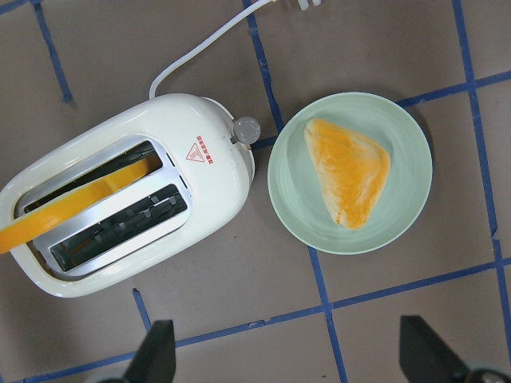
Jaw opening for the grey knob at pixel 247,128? 24mm
